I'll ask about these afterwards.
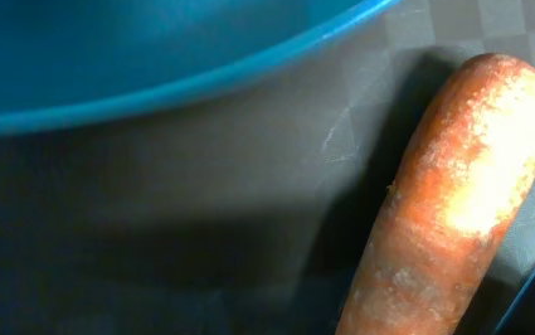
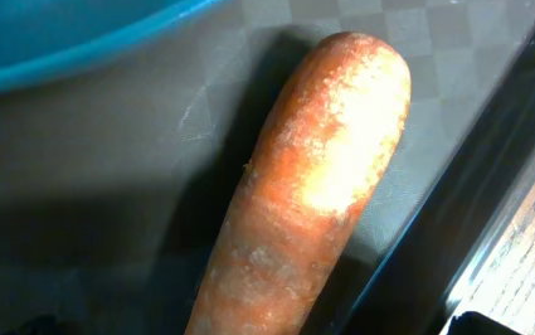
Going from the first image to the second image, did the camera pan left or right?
right

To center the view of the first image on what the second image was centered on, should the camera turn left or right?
right

